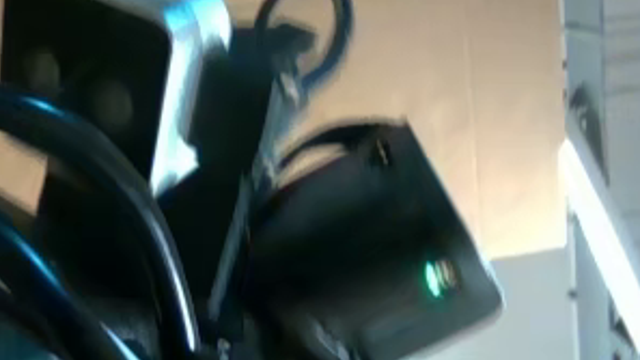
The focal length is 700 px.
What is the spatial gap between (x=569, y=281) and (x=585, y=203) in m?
0.619

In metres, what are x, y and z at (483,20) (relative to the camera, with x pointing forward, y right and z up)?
(0.931, 0.203, 0.204)

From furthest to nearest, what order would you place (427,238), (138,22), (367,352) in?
(367,352)
(427,238)
(138,22)

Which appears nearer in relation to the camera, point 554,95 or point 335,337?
point 335,337

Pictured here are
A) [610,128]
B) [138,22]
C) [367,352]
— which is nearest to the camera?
[138,22]

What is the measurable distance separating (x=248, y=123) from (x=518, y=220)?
925 millimetres

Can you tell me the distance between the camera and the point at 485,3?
0.925 meters

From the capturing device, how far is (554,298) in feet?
12.991

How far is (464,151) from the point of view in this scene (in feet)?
3.205

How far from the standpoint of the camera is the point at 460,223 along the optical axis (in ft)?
0.671

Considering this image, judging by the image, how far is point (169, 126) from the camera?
0.434 feet

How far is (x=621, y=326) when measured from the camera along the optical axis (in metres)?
3.900

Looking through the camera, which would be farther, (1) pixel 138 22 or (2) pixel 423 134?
(2) pixel 423 134

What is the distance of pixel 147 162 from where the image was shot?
134 millimetres

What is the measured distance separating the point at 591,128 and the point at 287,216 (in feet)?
11.287

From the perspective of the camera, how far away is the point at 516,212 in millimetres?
1016

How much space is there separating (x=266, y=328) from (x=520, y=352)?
158.04 inches

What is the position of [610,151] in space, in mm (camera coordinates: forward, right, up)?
(3472, 1295, 137)

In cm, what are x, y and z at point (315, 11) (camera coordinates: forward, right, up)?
(88.6, -0.8, 21.2)

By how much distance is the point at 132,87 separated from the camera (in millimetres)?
129

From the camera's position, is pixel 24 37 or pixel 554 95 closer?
pixel 24 37

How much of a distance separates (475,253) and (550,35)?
81.3cm

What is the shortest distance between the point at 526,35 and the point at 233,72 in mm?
875
